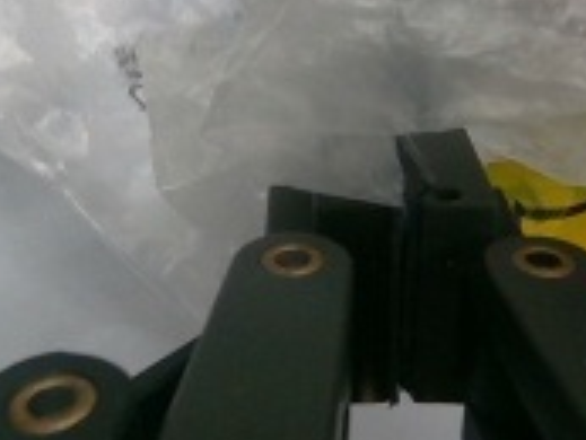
How much distance separates the camera from the point at (248, 164)?

Around 112 millimeters

I want to know how far the point at (208, 360) is from the camera.

Around 65 millimeters

Tell me which of the point at (465, 309) and the point at (103, 299) is more distant from the lens.

The point at (103, 299)

Quick one: the point at (282, 93) or the point at (93, 86), which is farther out from the camera?

The point at (93, 86)

